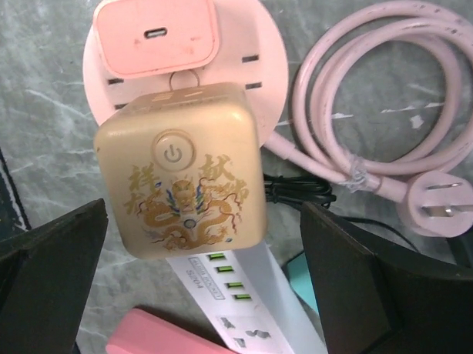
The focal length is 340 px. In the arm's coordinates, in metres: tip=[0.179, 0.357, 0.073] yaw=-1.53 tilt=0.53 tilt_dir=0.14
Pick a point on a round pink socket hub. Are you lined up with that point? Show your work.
Round pink socket hub: pixel (249, 61)
Spot straight below the gripper: (203, 209)
Error right in the image ≈ 0.020 m
Error up in the image ≈ 0.061 m
Image right, in the arm's axes = (cos(yaw), sin(yaw)) = (cos(-1.53), sin(-1.53)) = (0.041, -0.999)
Image up, in the arm's axes = (-sin(yaw), cos(yaw)) = (0.999, 0.041)
Move = error right × image right + error up × image up = 0.020 × (0.041, -0.999) + 0.061 × (0.999, 0.041) = (0.062, -0.017) m
New position = tip + move = (0.179, 0.357) + (0.062, -0.017) = (0.241, 0.340) m
Distance to move = √(0.062² + (-0.017)²) = 0.064 m
Lined up (within 0.02 m)? 0.064 ≥ 0.02, so no
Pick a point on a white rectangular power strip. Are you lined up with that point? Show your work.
White rectangular power strip: pixel (233, 280)
Spot straight below the gripper: (203, 209)
Error right in the image ≈ 0.014 m
Error up in the image ≈ -0.055 m
Image right, in the arm's axes = (cos(yaw), sin(yaw)) = (cos(-1.53), sin(-1.53)) = (0.041, -0.999)
Image up, in the arm's axes = (-sin(yaw), cos(yaw)) = (0.999, 0.041)
Move = error right × image right + error up × image up = 0.014 × (0.041, -0.999) + (-0.055) × (0.999, 0.041) = (-0.054, -0.016) m
New position = tip + move = (0.179, 0.357) + (-0.054, -0.016) = (0.125, 0.341) m
Distance to move = √((-0.054)² + (-0.016)²) = 0.056 m
Lined up (within 0.02 m)? 0.056 ≥ 0.02, so no
